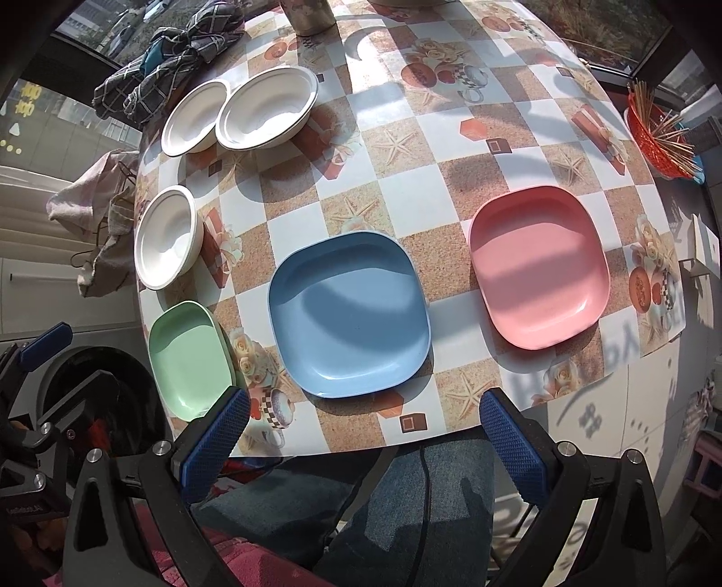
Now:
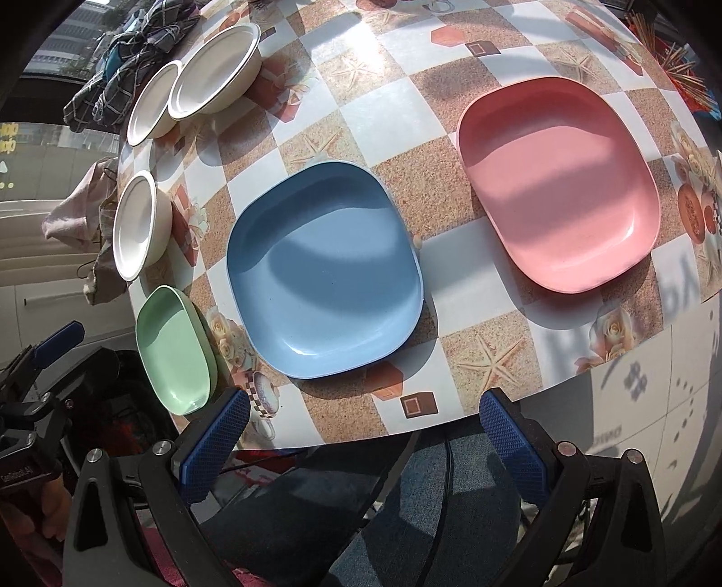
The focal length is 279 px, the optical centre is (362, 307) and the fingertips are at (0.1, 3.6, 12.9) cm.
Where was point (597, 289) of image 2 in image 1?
[552, 347]
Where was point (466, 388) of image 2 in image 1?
[450, 412]
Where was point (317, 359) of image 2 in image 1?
[337, 383]
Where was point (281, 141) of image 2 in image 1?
[323, 196]
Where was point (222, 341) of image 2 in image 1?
[243, 359]
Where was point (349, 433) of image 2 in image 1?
[354, 444]
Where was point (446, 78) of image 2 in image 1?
[466, 171]
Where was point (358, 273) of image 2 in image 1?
[378, 320]
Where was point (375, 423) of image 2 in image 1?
[377, 436]
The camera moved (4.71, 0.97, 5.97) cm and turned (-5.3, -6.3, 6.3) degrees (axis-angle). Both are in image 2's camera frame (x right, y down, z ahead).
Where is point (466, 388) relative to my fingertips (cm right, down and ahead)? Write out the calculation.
Match in image 1: (450, 412)
Lens distortion: too large to triangulate
Depth ≈ 18.7 cm
Right of the camera ≈ 7.5 cm
Down from the camera ≈ 5.9 cm
Offset = (right, down, depth) − fingertips = (7.5, 5.9, 18.7) − (0.1, 3.6, 12.9) = (7.4, 2.3, 5.8) cm
Between the fingers? no
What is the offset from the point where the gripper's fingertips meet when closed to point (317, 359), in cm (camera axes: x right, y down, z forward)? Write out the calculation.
Match in image 1: (337, 383)
Lens distortion: small
Without the rotation = (337, 383) rotated by (5.3, 6.3, -6.3) degrees = (375, 356)
Shift in x = 375 − 317 = 58 px
Pixels from centre = 375 − 362 = 13 px
Depth = (focal length × move right − pixels from centre × move ahead) / shift = (279 × 4.71 − 13 × 5.97) / 58 = (1314.09 − 77.61) / 58 = 1236.48 / 58 = 21.3 cm
Right of the camera ≈ -3.5 cm
Down from the camera ≈ 4.1 cm
Offset = (right, down, depth) − fingertips = (-3.5, 4.1, 21.3) − (0.1, 3.6, 12.9) = (-3.6, 0.5, 8.4) cm
Between the fingers? no
